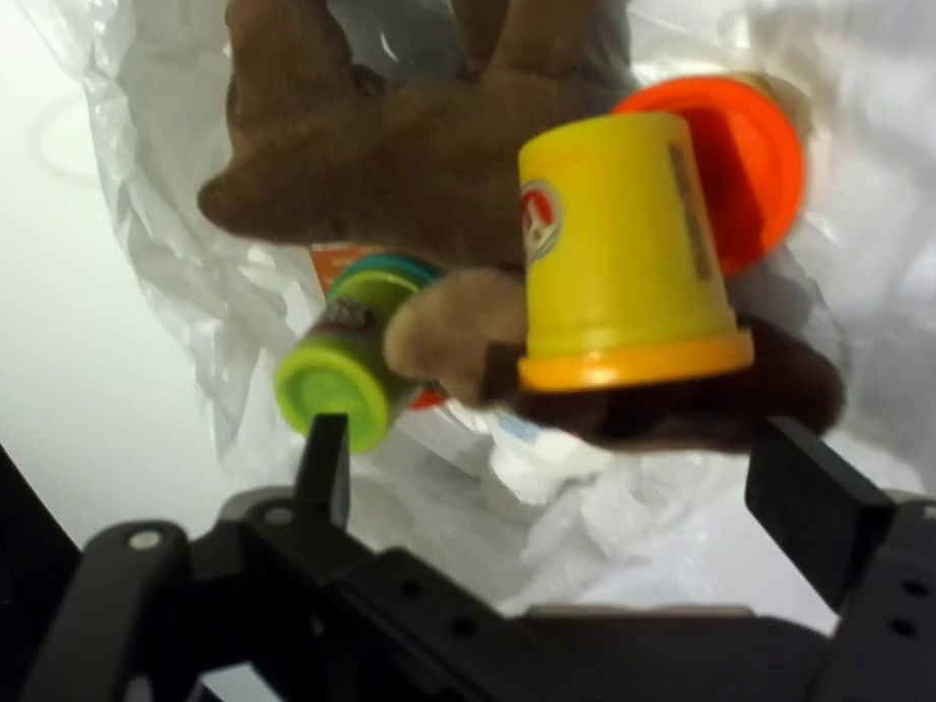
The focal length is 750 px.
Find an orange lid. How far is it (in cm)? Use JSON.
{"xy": [741, 130], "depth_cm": 17.8}
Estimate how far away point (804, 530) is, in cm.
13.8
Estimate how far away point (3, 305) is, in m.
0.48
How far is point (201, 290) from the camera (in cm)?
26.1
